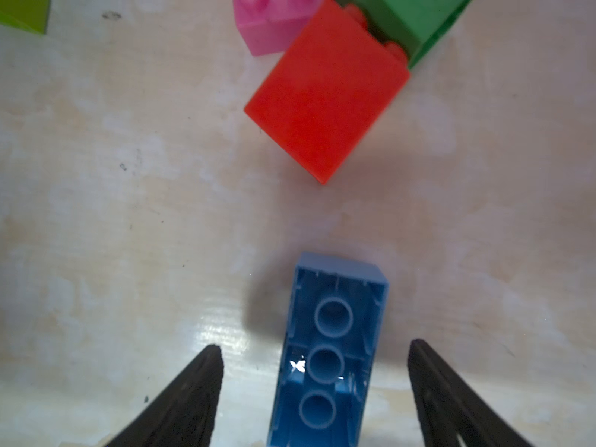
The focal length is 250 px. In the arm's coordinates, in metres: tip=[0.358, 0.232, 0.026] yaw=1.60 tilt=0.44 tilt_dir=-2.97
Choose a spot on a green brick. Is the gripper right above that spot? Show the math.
Green brick: pixel (415, 22)
Spot straight below the gripper: (316, 357)
Gap right in the picture ≈ 0.029 m
Gap up in the picture ≈ 0.102 m
Picture right, in the arm's axes = (cos(yaw), sin(yaw)) = (cos(1.60), sin(1.60)) = (-0.029, 1.000)
Picture up, in the arm's axes = (-sin(yaw), cos(yaw)) = (-1.000, -0.029)
Move = gap right * picture right + gap up * picture up = 0.029 * (-0.029, 1.000) + 0.102 * (-1.000, -0.029) = (-0.103, 0.026) m
Target = tip + move = (0.358, 0.232) + (-0.103, 0.026) = (0.255, 0.258) m
Length of the move = sqrt((-0.103)^2 + 0.026^2) = 0.106 m
Lined up (within 0.02 m)? 0.106 >= 0.02, so no
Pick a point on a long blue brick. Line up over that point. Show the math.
Long blue brick: pixel (335, 322)
Spot straight below the gripper: (316, 357)
Gap right in the picture ≈ 0.007 m
Gap up in the picture ≈ 0.015 m
Picture right, in the arm's axes = (cos(yaw), sin(yaw)) = (cos(1.60), sin(1.60)) = (-0.029, 1.000)
Picture up, in the arm's axes = (-sin(yaw), cos(yaw)) = (-1.000, -0.029)
Move = gap right * picture right + gap up * picture up = 0.007 * (-0.029, 1.000) + 0.015 * (-1.000, -0.029) = (-0.015, 0.007) m
Target = tip + move = (0.358, 0.232) + (-0.015, 0.007) = (0.343, 0.239) m
Length of the move = sqrt((-0.015)^2 + 0.007^2) = 0.017 m
Lined up to begin with (within 0.02 m)? 0.017 < 0.02, so yes
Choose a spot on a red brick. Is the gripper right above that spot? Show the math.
Red brick: pixel (327, 96)
Spot straight below the gripper: (316, 357)
Gap right in the picture ≈ 0.004 m
Gap up in the picture ≈ 0.084 m
Picture right, in the arm's axes = (cos(yaw), sin(yaw)) = (cos(1.60), sin(1.60)) = (-0.029, 1.000)
Picture up, in the arm's axes = (-sin(yaw), cos(yaw)) = (-1.000, -0.029)
Move = gap right * picture right + gap up * picture up = 0.004 * (-0.029, 1.000) + 0.084 * (-1.000, -0.029) = (-0.084, 0.002) m
Target = tip + move = (0.358, 0.232) + (-0.084, 0.002) = (0.274, 0.234) m
Length of the move = sqrt((-0.084)^2 + 0.002^2) = 0.084 m
Lined up (within 0.02 m)? 0.084 >= 0.02, so no
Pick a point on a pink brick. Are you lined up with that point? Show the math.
Pink brick: pixel (272, 26)
Spot straight below the gripper: (316, 357)
Gap right in the picture ≈ -0.016 m
Gap up in the picture ≈ 0.112 m
Picture right, in the arm's axes = (cos(yaw), sin(yaw)) = (cos(1.60), sin(1.60)) = (-0.029, 1.000)
Picture up, in the arm's axes = (-sin(yaw), cos(yaw)) = (-1.000, -0.029)
Move = gap right * picture right + gap up * picture up = -0.016 * (-0.029, 1.000) + 0.112 * (-1.000, -0.029) = (-0.112, -0.019) m
Target = tip + move = (0.358, 0.232) + (-0.112, -0.019) = (0.246, 0.213) m
Length of the move = sqrt((-0.112)^2 + (-0.019)^2) = 0.114 m
Lined up (within 0.02 m)? 0.114 >= 0.02, so no
